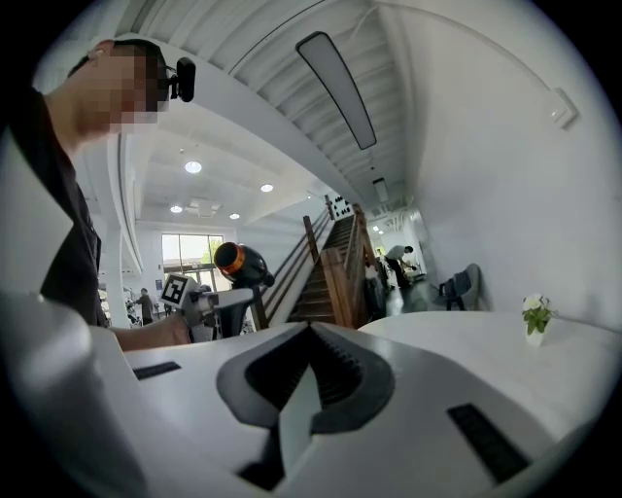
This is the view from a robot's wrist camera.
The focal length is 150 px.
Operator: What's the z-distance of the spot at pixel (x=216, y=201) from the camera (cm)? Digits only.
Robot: 582
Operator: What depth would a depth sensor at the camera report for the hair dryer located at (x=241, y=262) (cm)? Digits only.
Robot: 25
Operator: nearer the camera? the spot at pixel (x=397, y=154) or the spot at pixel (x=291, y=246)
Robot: spot at pixel (x=397, y=154)
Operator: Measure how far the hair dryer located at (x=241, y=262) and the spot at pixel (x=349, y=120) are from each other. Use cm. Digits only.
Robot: 141
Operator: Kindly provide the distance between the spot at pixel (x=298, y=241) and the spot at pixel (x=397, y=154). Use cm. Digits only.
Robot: 279
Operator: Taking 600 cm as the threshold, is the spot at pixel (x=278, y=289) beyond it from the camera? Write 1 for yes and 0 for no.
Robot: 0
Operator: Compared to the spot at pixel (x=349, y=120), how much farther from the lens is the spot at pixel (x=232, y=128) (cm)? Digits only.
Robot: 226
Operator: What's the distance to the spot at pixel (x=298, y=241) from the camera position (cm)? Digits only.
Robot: 361
